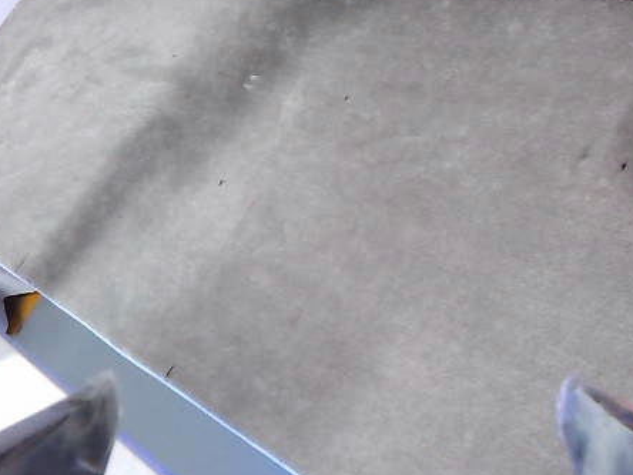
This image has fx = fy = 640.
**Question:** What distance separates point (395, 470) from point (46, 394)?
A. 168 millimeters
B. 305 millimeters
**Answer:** B

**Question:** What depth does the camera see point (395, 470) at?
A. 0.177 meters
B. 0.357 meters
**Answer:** B

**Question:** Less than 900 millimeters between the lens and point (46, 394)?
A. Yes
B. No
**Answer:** A

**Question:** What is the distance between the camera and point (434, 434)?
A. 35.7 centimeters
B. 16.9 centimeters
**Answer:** A

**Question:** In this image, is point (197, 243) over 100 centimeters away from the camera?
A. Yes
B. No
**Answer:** B

